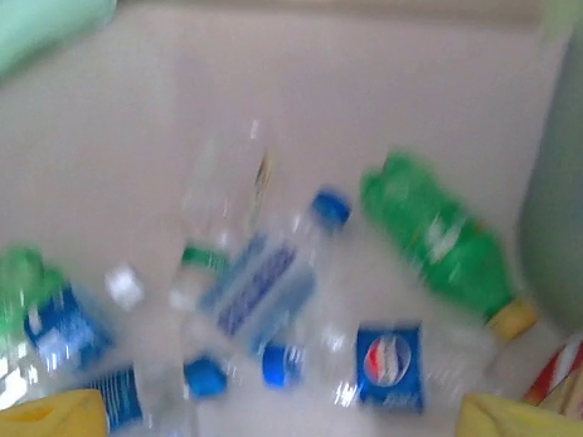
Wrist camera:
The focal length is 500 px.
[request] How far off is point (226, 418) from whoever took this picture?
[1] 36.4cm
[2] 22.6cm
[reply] [1] 36.4cm
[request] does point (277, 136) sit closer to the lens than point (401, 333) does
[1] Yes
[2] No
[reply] [2] No
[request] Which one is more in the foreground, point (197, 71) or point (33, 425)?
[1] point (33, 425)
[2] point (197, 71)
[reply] [1] point (33, 425)
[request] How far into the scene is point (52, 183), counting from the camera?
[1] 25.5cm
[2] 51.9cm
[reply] [2] 51.9cm
